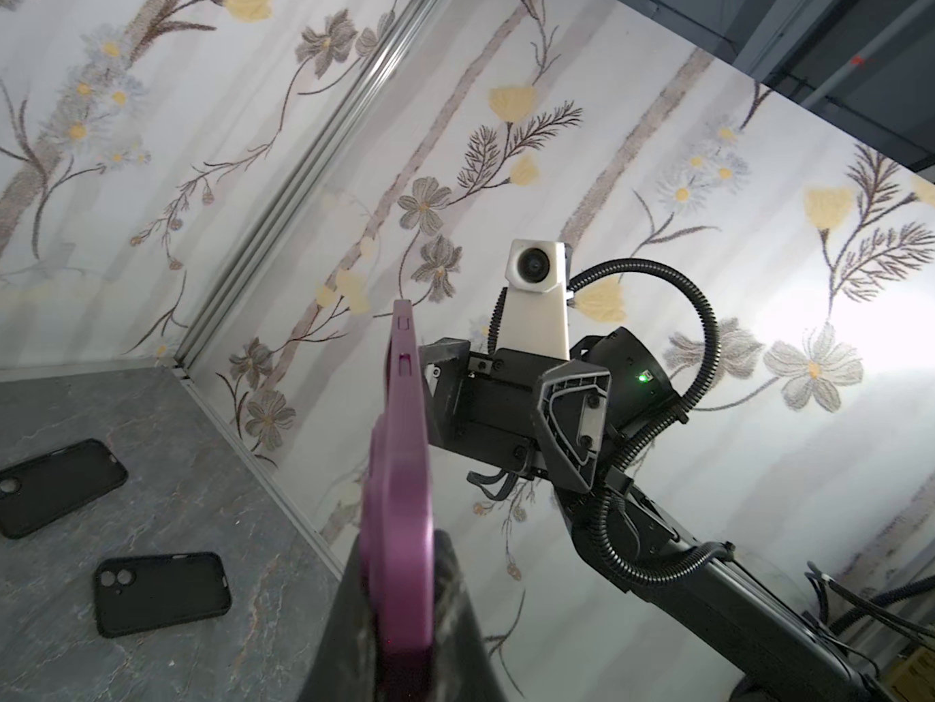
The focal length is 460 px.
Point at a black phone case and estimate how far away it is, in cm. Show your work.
Location: (56, 482)
Edge pixels: (37, 457), (65, 513)
Size in the image = √((65 - 37)² + (513 - 457)²) = 63 px
Actual size ≈ 7.3 cm
Depth = focal length · actual size / size in the image = 460 · 7.3 / 63 = 53.3 cm
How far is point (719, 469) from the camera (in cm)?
65.4
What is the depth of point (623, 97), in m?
0.723
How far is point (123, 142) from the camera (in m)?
0.589
